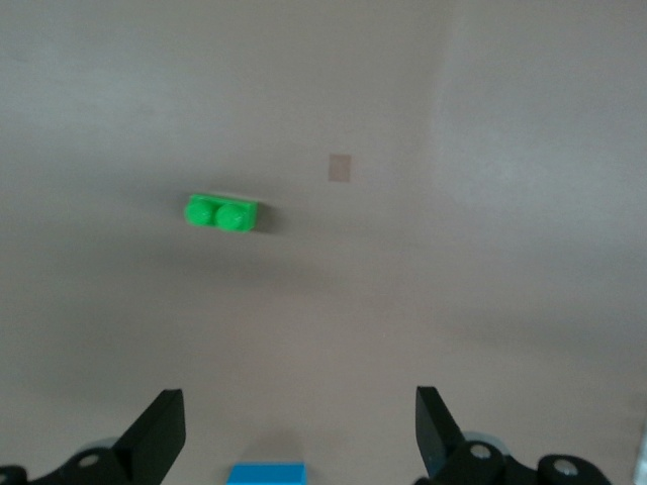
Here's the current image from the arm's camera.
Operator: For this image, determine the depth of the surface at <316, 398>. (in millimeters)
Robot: Estimated at 490 millimeters.
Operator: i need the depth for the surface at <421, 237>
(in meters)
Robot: The surface at <421, 237> sits about 0.444 meters away.
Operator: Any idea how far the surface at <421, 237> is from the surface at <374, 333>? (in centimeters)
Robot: Straight line: 12.7 centimeters.
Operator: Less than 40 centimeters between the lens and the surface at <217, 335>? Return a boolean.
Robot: False
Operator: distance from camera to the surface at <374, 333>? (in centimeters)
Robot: The camera is 47.0 centimeters from the surface at <374, 333>.
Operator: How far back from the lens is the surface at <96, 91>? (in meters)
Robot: Roughly 0.436 meters from the viewpoint.
